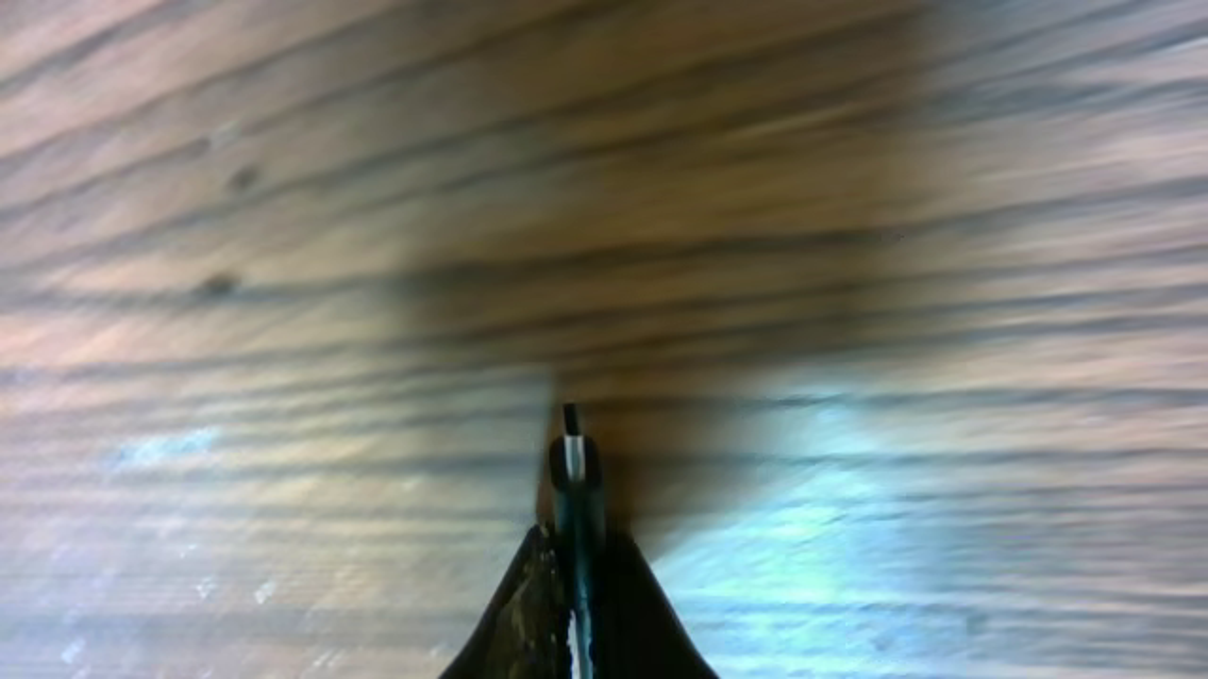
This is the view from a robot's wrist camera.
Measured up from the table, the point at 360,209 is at 0 cm.
